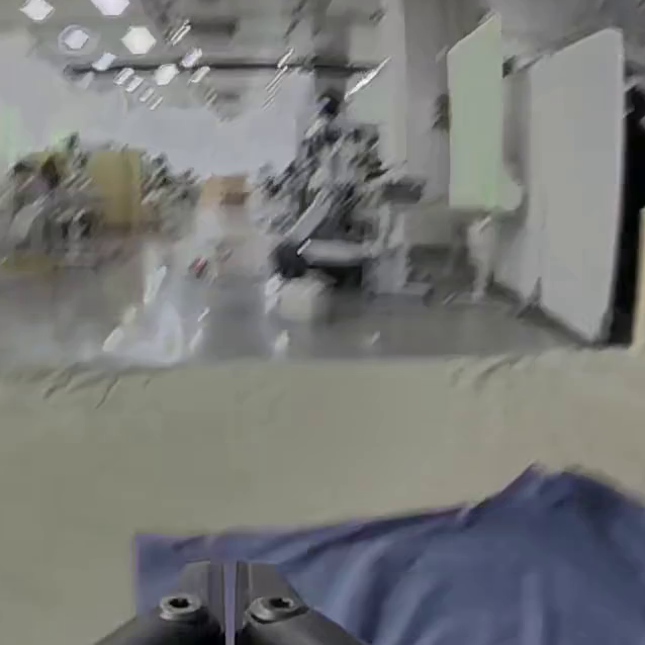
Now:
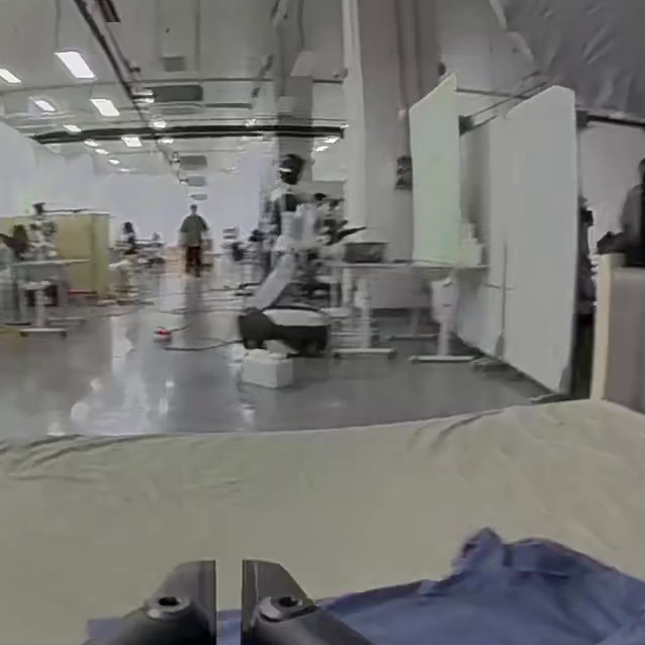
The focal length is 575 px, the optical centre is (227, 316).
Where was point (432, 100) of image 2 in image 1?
[471, 42]
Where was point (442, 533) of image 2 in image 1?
[483, 470]
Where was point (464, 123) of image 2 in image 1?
[507, 65]
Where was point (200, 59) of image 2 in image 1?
out of view
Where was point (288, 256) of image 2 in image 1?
[325, 191]
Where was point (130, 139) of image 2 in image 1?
[163, 73]
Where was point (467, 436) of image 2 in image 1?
[507, 377]
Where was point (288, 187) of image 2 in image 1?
[325, 123]
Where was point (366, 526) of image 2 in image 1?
[408, 462]
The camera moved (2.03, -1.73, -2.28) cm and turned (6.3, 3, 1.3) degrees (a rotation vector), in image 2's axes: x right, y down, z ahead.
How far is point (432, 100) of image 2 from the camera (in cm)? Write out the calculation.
In image 1: (471, 42)
Lens distortion: too large to triangulate
Depth ≈ 431.8 cm
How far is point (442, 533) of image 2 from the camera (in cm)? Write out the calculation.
In image 1: (483, 470)
Lens distortion: too large to triangulate
Depth ≈ 75.8 cm
